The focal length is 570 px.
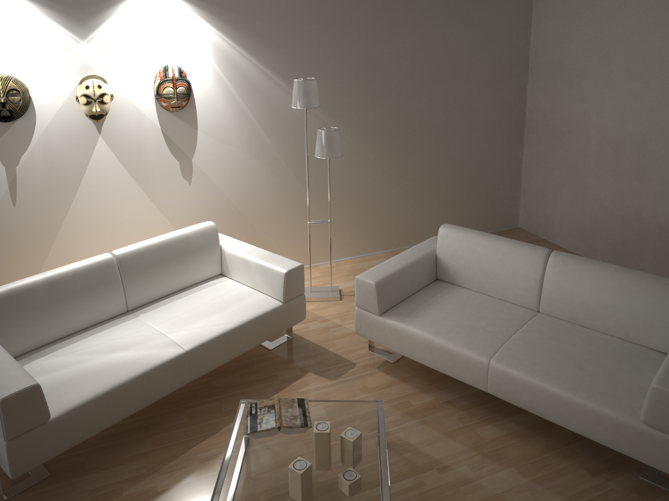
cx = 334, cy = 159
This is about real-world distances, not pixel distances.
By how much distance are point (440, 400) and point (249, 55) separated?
8.94ft

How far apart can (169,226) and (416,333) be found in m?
2.15

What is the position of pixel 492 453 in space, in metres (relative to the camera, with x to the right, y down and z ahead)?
(0.76, 1.43, 2.77)

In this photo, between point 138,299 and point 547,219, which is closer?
point 138,299

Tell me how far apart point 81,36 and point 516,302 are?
3.29m

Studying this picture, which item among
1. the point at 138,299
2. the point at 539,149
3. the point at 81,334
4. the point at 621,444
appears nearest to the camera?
the point at 621,444

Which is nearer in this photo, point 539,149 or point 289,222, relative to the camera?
point 289,222

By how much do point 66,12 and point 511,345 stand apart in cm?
343

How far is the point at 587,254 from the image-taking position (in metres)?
4.99

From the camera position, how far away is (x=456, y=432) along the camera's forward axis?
9.57 feet

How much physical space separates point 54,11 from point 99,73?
0.48 meters

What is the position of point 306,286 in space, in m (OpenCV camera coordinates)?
(-0.22, 1.02, 4.55)

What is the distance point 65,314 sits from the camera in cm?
311

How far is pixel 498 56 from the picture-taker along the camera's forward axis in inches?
207

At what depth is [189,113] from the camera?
425cm

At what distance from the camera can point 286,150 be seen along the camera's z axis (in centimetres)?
462

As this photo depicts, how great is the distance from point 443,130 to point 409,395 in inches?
102

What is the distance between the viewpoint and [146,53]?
404 centimetres

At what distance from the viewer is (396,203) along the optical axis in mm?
5149

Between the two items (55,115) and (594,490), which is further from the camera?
(55,115)

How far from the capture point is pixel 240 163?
4490 mm

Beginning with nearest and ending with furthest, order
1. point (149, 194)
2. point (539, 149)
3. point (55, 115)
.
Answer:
1. point (55, 115)
2. point (149, 194)
3. point (539, 149)

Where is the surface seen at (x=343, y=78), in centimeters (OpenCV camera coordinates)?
(8, -66, 469)
